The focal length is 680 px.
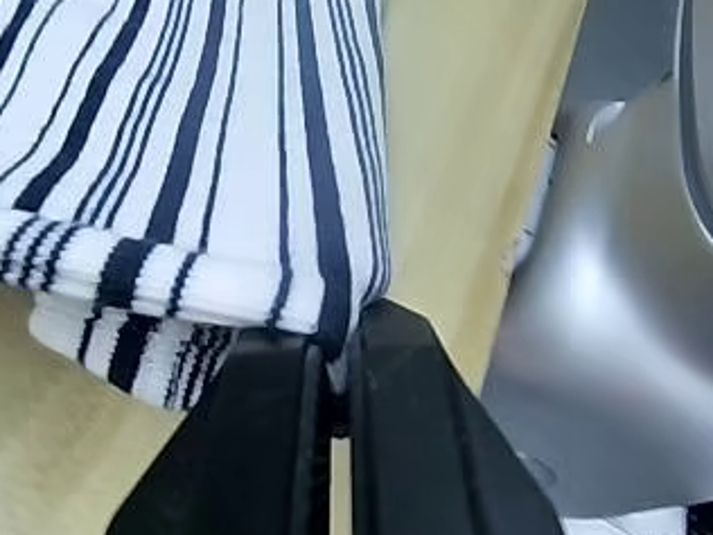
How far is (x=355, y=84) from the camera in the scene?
16.1cm

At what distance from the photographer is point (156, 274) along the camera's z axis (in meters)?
0.097

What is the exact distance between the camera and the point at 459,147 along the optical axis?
20.3cm

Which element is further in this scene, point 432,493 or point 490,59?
point 490,59

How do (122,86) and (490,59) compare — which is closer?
(122,86)

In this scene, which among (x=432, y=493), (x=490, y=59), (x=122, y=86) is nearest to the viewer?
(x=432, y=493)

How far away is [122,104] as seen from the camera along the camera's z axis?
0.142 metres

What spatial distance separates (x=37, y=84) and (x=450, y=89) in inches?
4.58

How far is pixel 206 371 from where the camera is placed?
10.8 cm

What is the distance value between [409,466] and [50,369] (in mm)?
82

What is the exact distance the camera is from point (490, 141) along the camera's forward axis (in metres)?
0.209

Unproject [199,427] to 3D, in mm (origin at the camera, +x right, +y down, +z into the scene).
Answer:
(-16, 16, 68)

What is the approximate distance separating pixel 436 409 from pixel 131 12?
0.128m

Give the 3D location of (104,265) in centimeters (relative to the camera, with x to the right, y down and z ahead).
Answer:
(-3.7, 0.0, 10.1)

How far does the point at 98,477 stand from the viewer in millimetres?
116

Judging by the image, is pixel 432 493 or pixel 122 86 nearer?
pixel 432 493

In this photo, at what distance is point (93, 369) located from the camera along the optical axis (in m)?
0.118

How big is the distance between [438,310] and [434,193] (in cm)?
3.8

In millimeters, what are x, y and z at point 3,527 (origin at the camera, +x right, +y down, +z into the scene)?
(-56, 42, 109)

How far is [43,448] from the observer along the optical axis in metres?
0.115

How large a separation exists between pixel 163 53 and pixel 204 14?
0.017 metres

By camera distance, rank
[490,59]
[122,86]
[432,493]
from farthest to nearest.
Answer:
1. [490,59]
2. [122,86]
3. [432,493]

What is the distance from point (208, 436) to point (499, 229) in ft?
0.457
